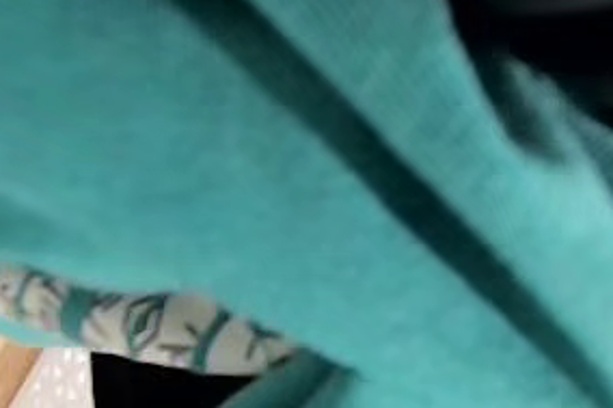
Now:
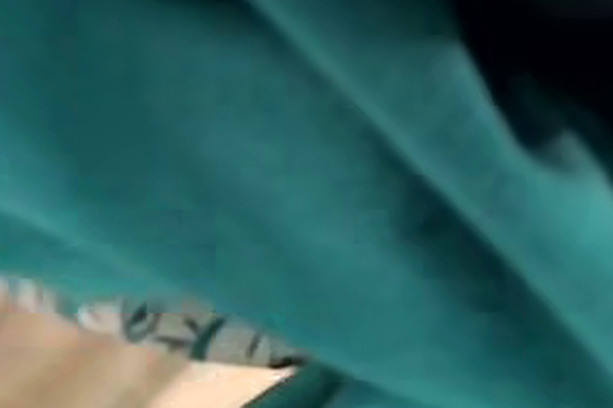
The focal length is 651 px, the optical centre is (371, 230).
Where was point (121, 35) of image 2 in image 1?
moved
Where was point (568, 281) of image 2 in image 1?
moved
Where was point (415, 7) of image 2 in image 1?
moved
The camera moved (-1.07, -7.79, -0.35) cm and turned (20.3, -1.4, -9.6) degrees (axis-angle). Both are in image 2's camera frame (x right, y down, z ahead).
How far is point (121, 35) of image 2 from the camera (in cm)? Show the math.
Same point in image 1: it moved, so can't triangulate
Depth by eye ~ 6.5 cm
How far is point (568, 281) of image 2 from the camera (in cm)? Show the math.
Same point in image 1: it moved, so can't triangulate
Depth by eye ~ 6.7 cm
